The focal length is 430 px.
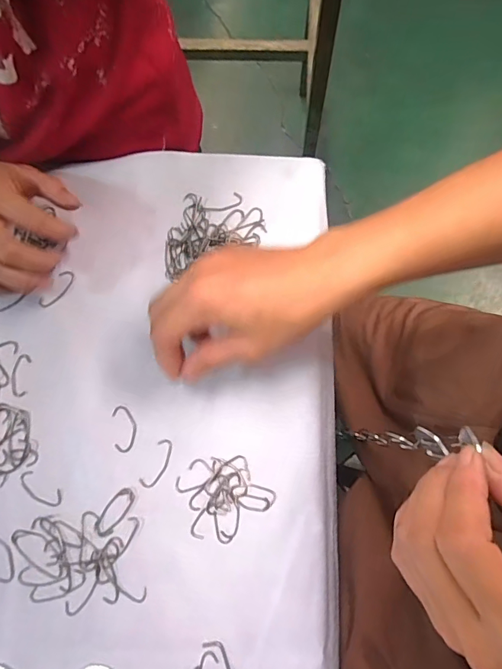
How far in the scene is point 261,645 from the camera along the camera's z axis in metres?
0.290

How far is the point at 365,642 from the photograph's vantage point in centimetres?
35.2

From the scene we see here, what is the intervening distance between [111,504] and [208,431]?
0.285 ft

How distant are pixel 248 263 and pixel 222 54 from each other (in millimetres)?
940

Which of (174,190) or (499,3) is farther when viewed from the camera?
(499,3)

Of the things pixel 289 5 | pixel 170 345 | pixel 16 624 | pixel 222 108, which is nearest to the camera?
pixel 170 345

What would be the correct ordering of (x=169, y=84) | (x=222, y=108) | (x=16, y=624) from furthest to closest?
1. (x=222, y=108)
2. (x=169, y=84)
3. (x=16, y=624)

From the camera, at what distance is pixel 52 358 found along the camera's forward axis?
342mm

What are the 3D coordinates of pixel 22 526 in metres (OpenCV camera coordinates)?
(-0.167, 0.140, 0.314)

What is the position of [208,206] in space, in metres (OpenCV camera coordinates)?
(-0.036, -0.108, 0.363)

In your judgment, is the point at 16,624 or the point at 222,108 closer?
the point at 16,624

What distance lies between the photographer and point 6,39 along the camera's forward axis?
10.27 inches

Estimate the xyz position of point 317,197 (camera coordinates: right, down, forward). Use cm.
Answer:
(5.7, -11.7, 36.6)

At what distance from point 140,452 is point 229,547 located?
0.307 ft

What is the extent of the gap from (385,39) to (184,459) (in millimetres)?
1649

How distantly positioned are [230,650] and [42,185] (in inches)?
14.04

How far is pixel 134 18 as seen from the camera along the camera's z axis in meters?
0.318

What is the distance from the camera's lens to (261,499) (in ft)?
1.022

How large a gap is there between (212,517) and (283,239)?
0.223 m

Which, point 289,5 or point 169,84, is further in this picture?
point 289,5

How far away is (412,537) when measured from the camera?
185mm

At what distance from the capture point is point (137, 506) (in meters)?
0.314

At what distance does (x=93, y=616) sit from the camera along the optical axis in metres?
0.298
